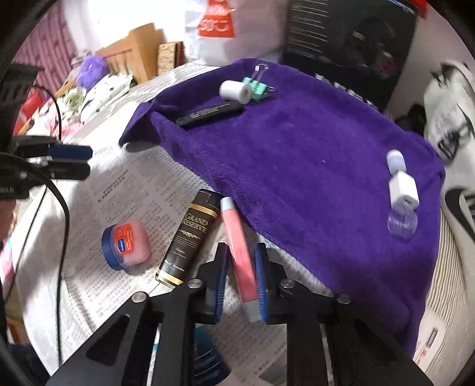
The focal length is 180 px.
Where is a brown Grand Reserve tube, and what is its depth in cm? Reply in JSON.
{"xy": [190, 234], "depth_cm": 12.3}
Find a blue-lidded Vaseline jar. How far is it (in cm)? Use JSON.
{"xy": [124, 246], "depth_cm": 10.8}
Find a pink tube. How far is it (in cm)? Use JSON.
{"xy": [237, 237], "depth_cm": 11.7}
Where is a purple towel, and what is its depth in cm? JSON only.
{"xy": [297, 163], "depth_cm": 15.9}
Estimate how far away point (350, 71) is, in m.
0.196
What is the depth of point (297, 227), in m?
0.097
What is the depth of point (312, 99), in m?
0.213
